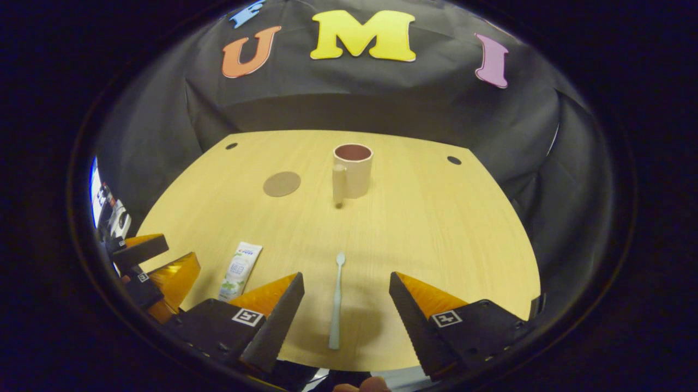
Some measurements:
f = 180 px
Prompt: how far away is pixel (401, 212) from pixel (318, 180)
Use metres. Tell me briefly.
Response: The distance is about 0.203 meters.

Prompt: how far away is pixel (324, 78) from pixel (294, 98)
Use metres. Tell me briefly.
Response: The distance is about 0.143 meters.

Prompt: how far away is pixel (266, 275) from pixel (254, 152)
Use metres. Tell me briefly.
Response: The distance is about 0.468 meters.

